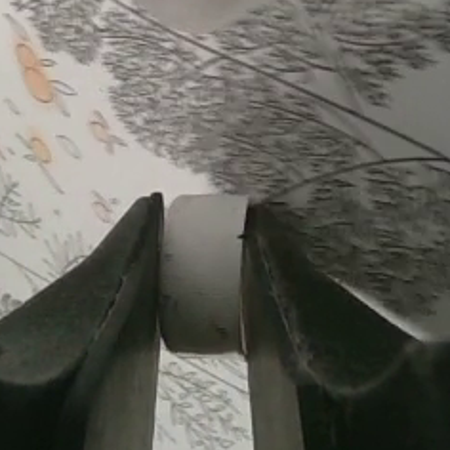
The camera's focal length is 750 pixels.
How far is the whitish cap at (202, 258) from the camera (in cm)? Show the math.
True span ≈ 2.9 cm
Opposite edges: (199, 353), (205, 195)
Span in the image = √((205 − 199)² + (353 − 195)²) = 158 px
Distance = focal length × true span / span in the image = 750 × 2.9 / 158 = 13.8 cm
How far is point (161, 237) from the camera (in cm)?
14.0
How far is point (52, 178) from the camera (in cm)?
21.3
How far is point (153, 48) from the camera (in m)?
0.151
